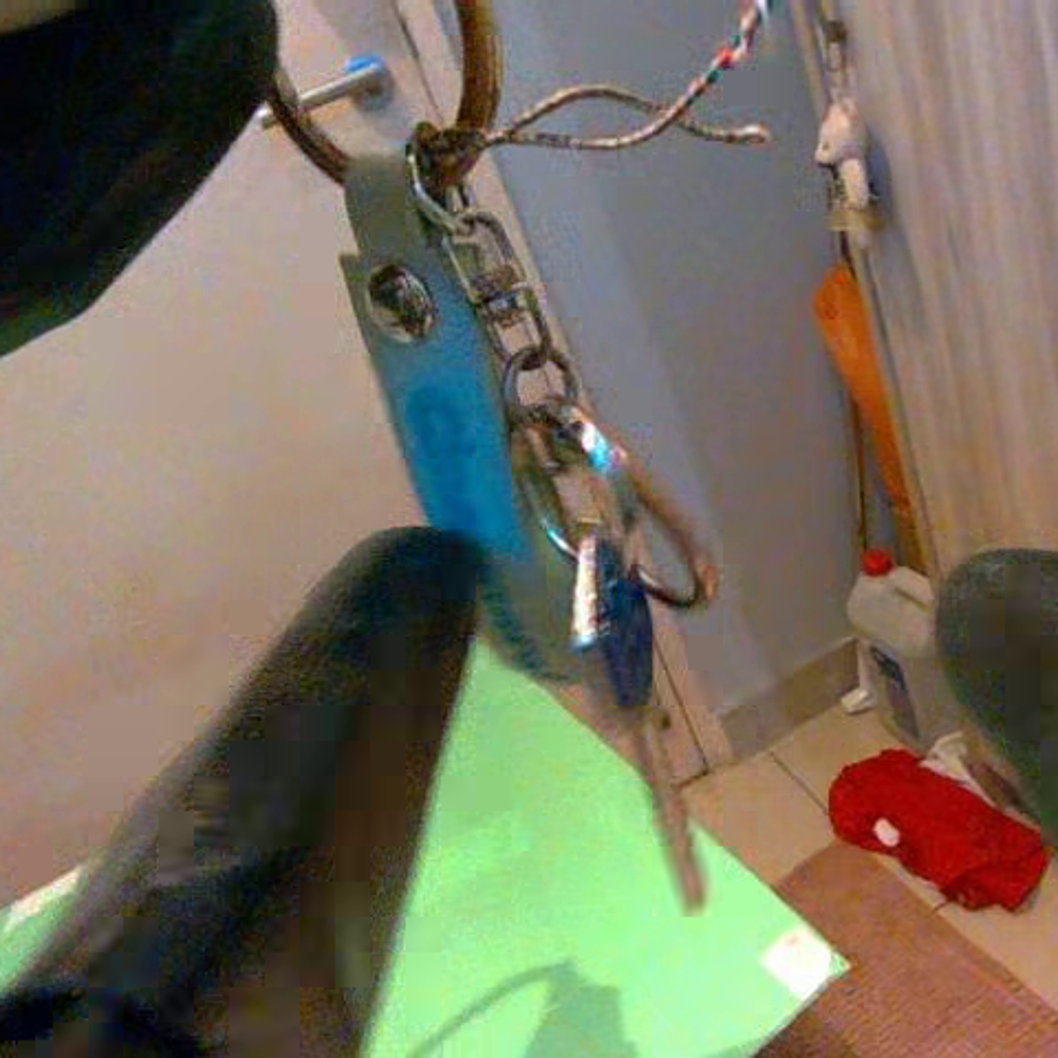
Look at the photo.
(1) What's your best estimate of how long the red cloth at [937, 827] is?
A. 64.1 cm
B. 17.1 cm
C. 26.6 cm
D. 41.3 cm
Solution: C
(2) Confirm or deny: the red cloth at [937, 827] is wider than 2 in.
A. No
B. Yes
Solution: B
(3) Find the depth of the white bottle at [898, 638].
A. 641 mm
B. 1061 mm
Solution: B
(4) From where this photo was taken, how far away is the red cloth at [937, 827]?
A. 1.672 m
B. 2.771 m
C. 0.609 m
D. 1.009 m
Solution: D
